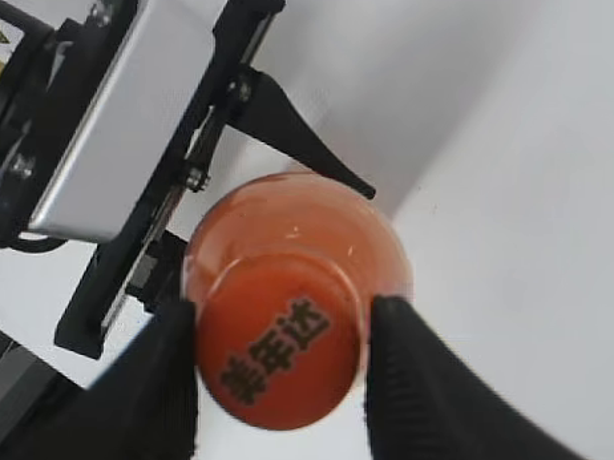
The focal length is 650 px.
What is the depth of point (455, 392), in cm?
8.6
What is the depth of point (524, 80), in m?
0.34
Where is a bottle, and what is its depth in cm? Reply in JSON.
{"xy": [290, 258], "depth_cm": 11.3}
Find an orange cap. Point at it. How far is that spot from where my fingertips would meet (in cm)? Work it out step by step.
Where the fingertips would meet: pixel (285, 350), depth ≈ 12.1 cm
Orange cap: pixel (281, 337), depth ≈ 10.9 cm
Forward = object depth - fingertip depth = 10.9 - 12.1 = -1.2 cm
Right of the fingertips ≈ -0.1 cm
Down from the fingertips ≈ -0.5 cm
Distance = √(forward² + right² + down²) = √((-1.2)² + (-0.1)² + (-0.5)²) = 1.3 cm
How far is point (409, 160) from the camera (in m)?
0.34
